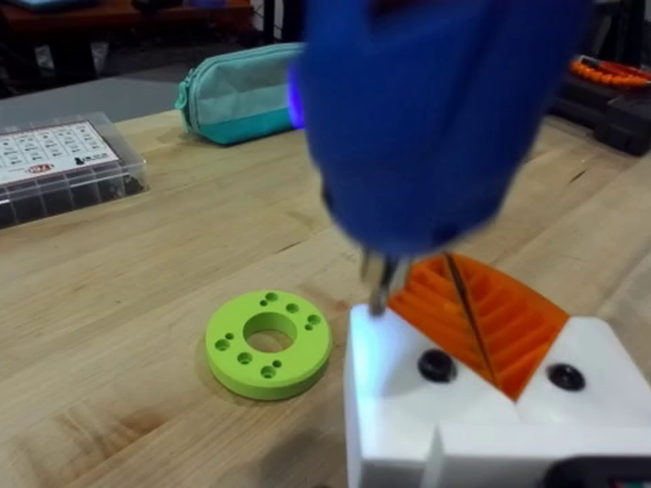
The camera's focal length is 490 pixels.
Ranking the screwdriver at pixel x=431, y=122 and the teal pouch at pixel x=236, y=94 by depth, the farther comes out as the teal pouch.
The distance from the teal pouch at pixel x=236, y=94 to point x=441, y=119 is 54.2 centimetres.
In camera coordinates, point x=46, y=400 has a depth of 30.8 centimetres.
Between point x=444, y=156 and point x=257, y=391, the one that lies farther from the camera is point x=257, y=391.
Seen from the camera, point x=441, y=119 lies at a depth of 7.4 centimetres.
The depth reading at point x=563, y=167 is 64.1 centimetres.
